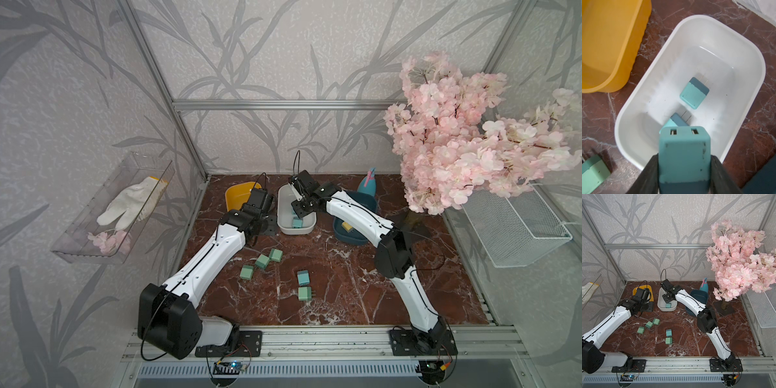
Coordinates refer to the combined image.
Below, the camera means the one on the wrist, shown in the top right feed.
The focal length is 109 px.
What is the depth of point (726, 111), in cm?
22.0
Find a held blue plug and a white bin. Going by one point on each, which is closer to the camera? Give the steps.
Held blue plug: at (683, 148), depth ≈ 8.1 cm
White bin: at (750, 50), depth ≈ 18.5 cm
Comparison: 8.1 < 18.5
Closer to the camera: held blue plug
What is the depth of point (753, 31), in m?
0.256
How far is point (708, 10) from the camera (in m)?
0.259
